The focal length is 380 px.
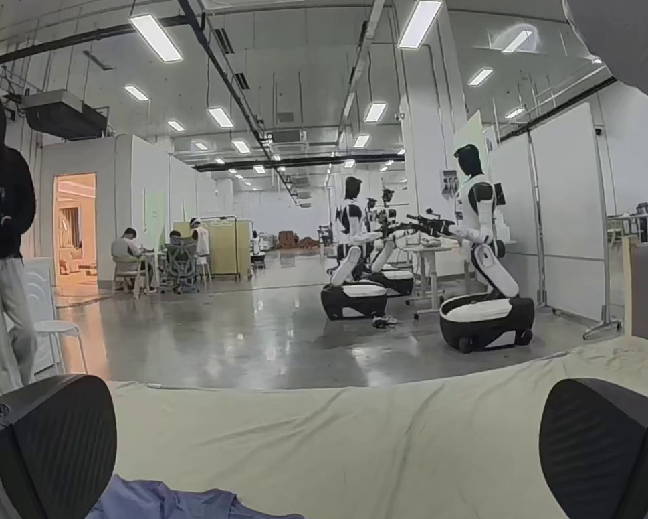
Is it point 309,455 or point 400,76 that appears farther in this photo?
point 400,76

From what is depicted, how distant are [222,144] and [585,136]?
764.7cm

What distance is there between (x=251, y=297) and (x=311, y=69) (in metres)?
5.476

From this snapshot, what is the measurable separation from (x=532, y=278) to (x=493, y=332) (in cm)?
142.1

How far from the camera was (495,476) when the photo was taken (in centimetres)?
60.9

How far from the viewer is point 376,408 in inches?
39.47

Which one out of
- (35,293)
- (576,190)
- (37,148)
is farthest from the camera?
(37,148)

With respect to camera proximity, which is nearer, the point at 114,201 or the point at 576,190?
the point at 576,190

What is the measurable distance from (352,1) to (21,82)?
22.743 ft

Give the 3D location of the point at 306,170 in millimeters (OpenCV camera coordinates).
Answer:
(-396, -1997, 8373)

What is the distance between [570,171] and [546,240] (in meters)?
0.804

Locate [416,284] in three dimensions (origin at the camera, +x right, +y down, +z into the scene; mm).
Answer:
(1409, 409, 5694)

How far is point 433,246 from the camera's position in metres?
4.181

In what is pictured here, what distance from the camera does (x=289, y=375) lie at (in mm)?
2742

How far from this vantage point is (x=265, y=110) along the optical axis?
29.430ft

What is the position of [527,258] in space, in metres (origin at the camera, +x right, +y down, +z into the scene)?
(2.163, 0.047, 3.684)

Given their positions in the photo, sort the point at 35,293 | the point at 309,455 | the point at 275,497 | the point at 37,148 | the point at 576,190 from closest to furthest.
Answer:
the point at 275,497 < the point at 309,455 < the point at 35,293 < the point at 576,190 < the point at 37,148

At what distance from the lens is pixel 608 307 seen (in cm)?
245.8

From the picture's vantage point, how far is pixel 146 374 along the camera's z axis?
2.721m

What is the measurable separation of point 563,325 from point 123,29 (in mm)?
5986

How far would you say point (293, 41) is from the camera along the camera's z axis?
23.340 ft

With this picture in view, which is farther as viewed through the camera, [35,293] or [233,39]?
[233,39]

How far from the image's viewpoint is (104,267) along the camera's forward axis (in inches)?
267.17
